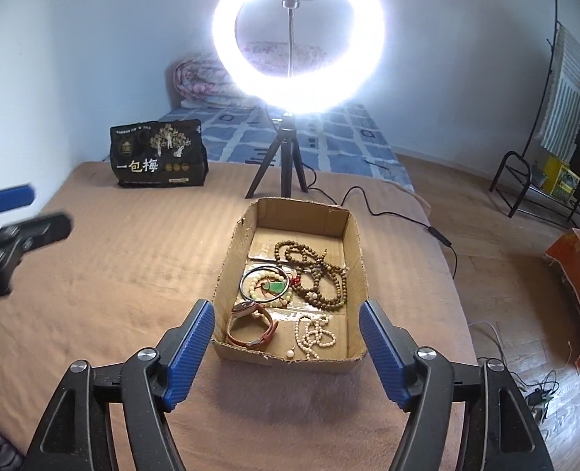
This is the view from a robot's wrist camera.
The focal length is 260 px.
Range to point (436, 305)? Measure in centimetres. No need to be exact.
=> 36 centimetres
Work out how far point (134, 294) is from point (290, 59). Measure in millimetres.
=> 433 millimetres
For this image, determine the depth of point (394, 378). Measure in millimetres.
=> 70 millimetres
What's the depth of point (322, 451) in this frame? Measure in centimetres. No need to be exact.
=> 20 centimetres
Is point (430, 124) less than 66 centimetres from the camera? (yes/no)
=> No
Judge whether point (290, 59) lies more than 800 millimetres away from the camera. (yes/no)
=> No
